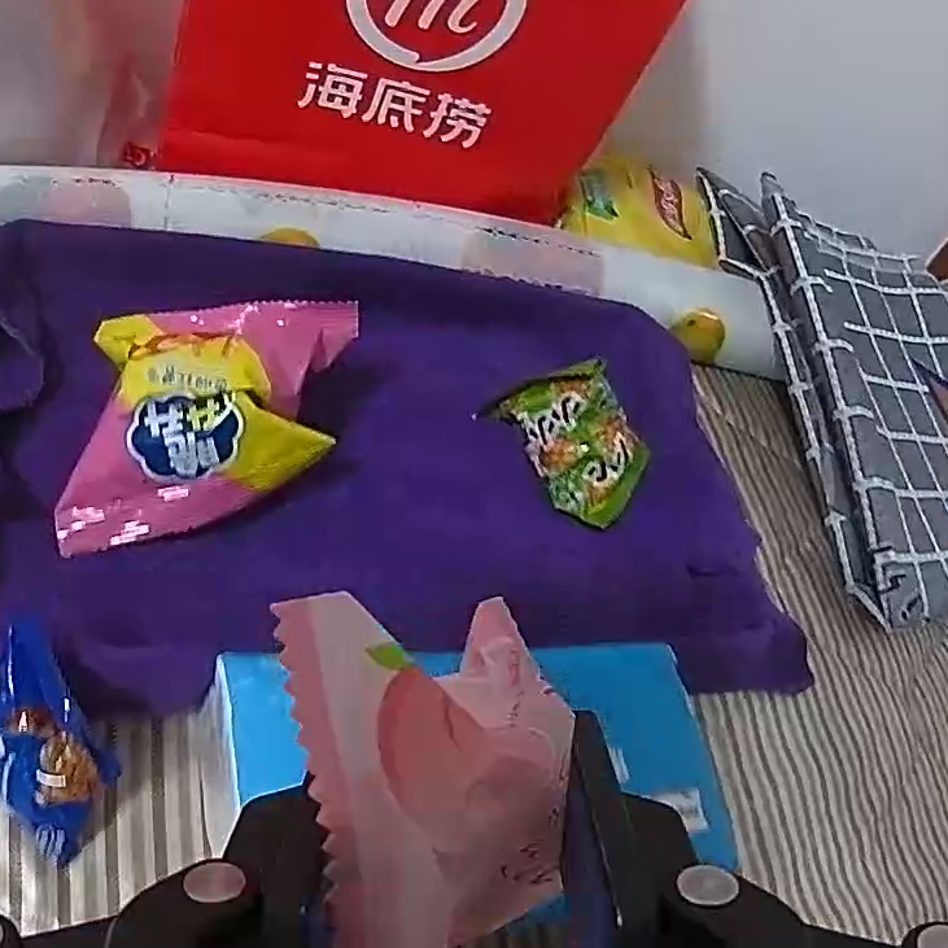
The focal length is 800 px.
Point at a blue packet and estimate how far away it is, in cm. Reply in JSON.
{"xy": [36, 752], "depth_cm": 19.6}
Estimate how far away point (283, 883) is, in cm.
7.9
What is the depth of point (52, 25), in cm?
27.7
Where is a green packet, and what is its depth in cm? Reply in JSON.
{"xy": [575, 448], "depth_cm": 34.6}
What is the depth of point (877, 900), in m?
0.31
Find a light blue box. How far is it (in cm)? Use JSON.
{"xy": [651, 711], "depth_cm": 25.0}
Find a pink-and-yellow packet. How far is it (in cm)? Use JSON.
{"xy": [199, 426], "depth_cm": 25.7}
